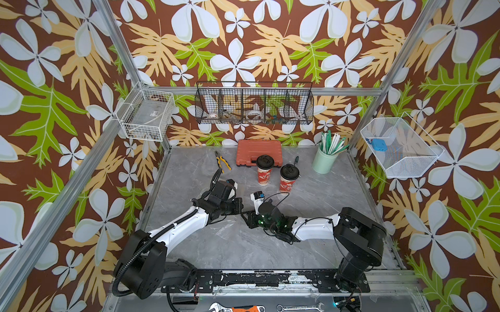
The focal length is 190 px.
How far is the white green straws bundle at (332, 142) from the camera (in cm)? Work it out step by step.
Endpoints: (319, 142), (344, 142)
Actual size ~ 12.7 cm
Apparent size = 344 - 319 = 25 px
Distance = focal length * actual size / apparent size = 190 * 12.7 / 25 = 96.5 cm
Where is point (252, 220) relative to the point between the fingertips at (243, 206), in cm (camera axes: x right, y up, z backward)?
4.2, -3.4, 10.1
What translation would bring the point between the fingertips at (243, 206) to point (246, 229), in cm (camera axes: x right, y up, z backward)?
1.4, -11.5, -2.6
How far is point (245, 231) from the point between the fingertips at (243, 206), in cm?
12.5
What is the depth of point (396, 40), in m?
0.797
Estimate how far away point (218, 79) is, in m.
0.918
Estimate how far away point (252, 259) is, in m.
0.814
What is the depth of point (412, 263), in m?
0.786
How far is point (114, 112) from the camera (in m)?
0.772
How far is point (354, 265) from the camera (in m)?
0.565
